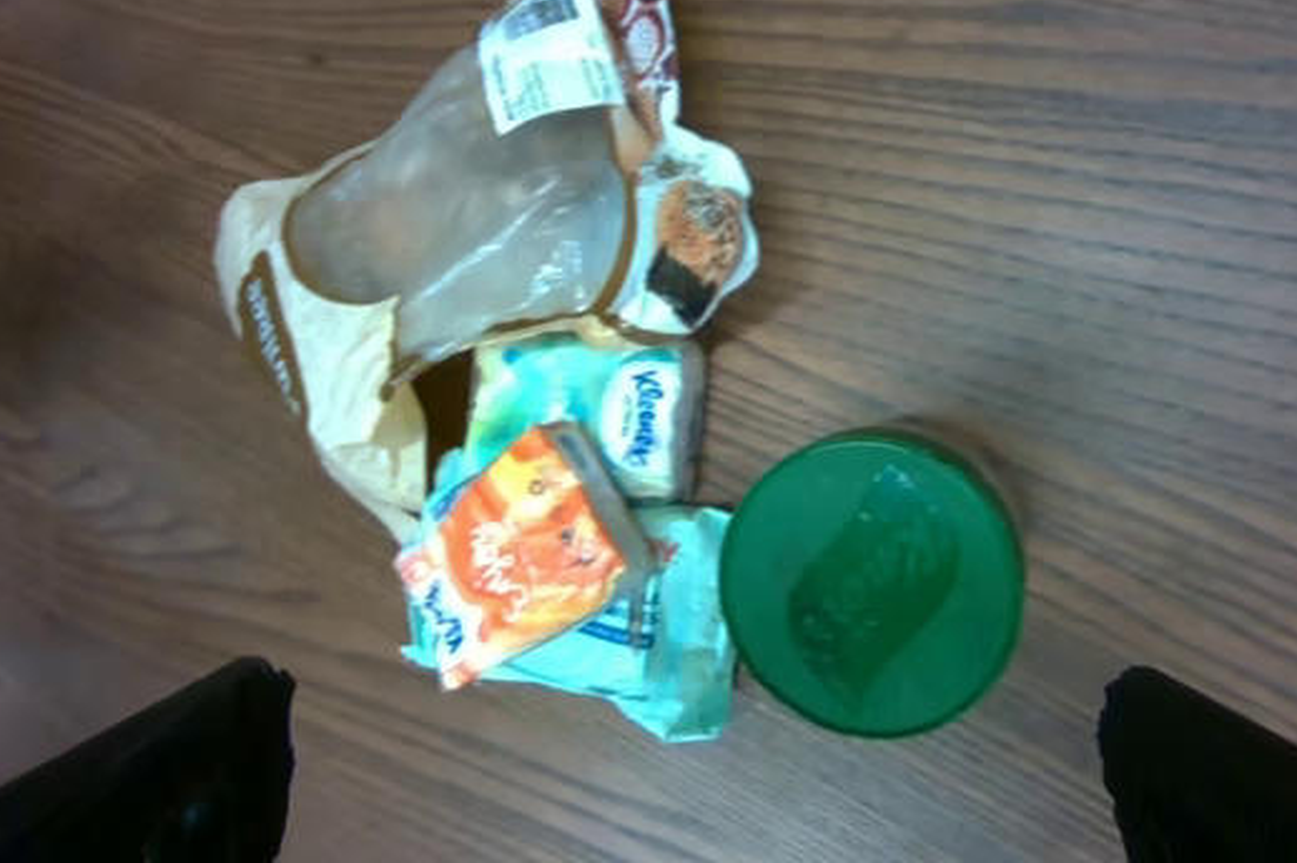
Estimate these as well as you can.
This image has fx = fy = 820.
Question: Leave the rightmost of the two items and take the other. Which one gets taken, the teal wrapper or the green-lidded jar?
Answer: the teal wrapper

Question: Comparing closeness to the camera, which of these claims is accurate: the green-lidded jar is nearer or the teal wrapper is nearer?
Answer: the green-lidded jar is nearer

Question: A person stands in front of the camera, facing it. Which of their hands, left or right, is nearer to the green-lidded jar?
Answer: left

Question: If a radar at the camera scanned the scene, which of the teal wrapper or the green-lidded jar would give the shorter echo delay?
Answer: the green-lidded jar

